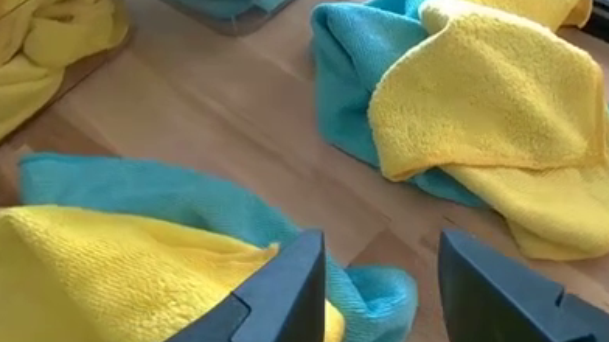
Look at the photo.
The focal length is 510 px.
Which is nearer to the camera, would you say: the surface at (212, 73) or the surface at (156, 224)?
the surface at (156, 224)

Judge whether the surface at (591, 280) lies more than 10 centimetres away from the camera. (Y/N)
Y

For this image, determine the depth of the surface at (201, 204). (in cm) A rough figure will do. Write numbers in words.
thirty-one centimetres

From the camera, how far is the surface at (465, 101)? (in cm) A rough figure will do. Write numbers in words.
twenty-nine centimetres

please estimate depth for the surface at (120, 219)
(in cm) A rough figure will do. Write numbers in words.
twenty-nine centimetres

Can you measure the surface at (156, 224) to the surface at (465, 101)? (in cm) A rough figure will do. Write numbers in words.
nineteen centimetres

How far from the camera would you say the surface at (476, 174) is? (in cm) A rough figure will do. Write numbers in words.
twenty-eight centimetres

